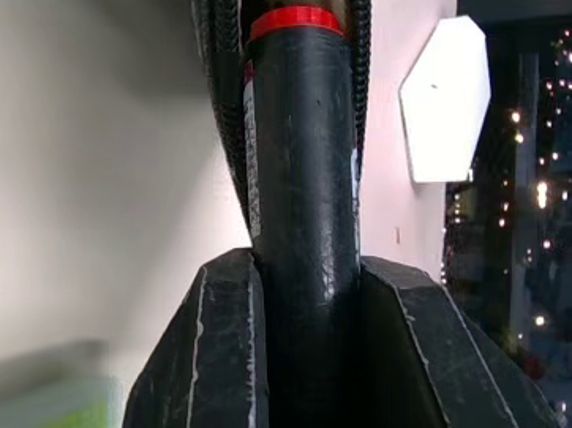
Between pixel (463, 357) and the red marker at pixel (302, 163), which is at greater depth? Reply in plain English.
The red marker at pixel (302, 163) is the farther one.
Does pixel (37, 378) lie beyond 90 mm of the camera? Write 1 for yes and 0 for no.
1
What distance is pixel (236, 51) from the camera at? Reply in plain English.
About 105 mm.
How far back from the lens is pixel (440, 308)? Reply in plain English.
Approximately 76 mm.
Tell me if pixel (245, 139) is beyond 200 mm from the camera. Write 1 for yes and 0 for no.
0
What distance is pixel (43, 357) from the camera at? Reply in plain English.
Estimated at 125 mm.
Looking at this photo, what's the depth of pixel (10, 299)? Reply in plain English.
118 mm.
